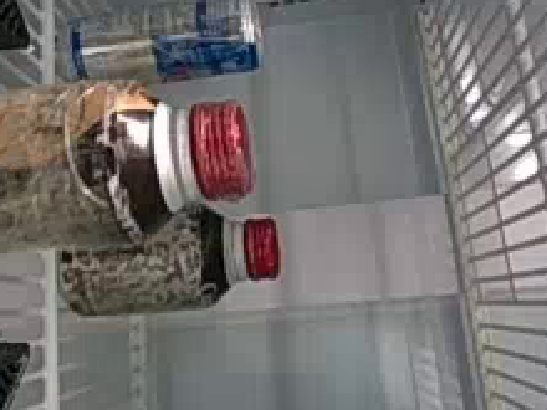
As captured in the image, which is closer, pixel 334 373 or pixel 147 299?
pixel 147 299

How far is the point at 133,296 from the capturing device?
0.308 meters

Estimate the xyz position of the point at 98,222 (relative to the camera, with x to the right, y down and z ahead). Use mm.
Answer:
(-62, 6, 188)

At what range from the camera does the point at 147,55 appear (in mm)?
349

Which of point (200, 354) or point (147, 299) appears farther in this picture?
point (200, 354)

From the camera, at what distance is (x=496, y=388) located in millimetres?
424

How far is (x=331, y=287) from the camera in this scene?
46.5 cm

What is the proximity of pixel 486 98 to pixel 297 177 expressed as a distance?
0.592ft

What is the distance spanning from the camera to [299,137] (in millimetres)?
504

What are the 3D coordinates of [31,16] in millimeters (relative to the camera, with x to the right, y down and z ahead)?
(-155, -121, 330)

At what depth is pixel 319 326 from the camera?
479mm

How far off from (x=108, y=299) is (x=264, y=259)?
94mm

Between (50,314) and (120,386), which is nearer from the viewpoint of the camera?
(50,314)

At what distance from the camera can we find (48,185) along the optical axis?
0.595 feet

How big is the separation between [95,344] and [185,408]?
0.388 ft

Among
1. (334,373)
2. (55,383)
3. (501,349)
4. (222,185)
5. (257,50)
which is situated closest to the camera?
(222,185)

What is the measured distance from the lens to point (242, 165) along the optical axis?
0.649ft

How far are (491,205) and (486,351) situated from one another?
124 millimetres

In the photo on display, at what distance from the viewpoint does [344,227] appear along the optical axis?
473 mm

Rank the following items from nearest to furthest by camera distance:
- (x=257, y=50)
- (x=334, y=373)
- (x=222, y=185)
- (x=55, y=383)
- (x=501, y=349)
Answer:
1. (x=222, y=185)
2. (x=55, y=383)
3. (x=257, y=50)
4. (x=501, y=349)
5. (x=334, y=373)

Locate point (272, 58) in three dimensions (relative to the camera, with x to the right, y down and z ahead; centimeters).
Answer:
(-0.2, -14.1, 51.8)

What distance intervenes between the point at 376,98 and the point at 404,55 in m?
0.048

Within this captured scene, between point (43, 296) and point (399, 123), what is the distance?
341 mm
